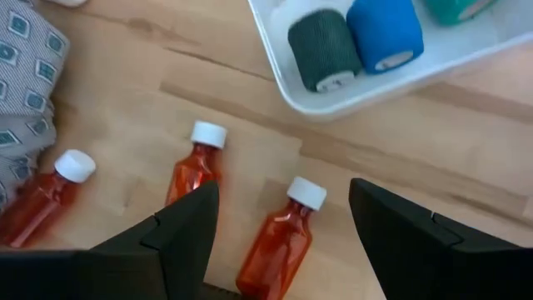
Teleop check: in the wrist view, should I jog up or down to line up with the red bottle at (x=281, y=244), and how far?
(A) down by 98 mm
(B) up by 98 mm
A
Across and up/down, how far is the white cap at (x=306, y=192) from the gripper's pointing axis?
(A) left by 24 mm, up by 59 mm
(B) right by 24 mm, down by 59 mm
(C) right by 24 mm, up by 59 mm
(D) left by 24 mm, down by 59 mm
B
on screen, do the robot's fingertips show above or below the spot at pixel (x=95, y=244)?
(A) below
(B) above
B
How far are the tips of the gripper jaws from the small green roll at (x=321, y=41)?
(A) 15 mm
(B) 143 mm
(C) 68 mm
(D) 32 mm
B
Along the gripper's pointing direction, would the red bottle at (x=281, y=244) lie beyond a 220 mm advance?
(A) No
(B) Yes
A
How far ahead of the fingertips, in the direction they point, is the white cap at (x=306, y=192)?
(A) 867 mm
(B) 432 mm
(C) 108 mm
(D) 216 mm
C
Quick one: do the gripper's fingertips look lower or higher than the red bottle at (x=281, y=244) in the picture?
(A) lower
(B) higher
B
